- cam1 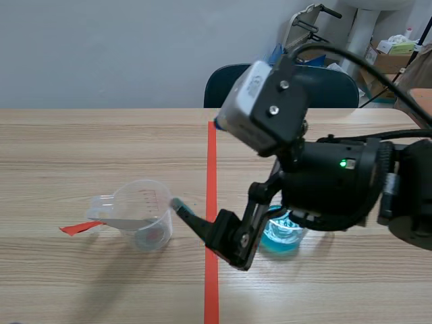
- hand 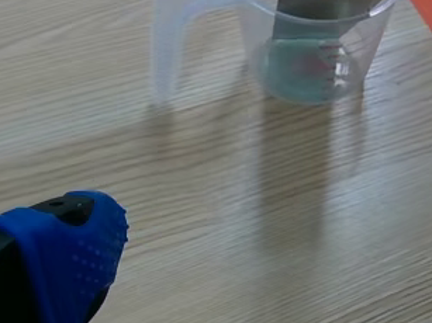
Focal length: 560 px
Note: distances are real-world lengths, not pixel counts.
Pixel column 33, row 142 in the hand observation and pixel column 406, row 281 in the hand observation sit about 0.227 metres from each other.
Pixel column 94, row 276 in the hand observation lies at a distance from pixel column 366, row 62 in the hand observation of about 0.250 metres.
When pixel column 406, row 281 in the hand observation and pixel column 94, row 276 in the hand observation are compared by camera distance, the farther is pixel column 406, row 281 in the hand observation.
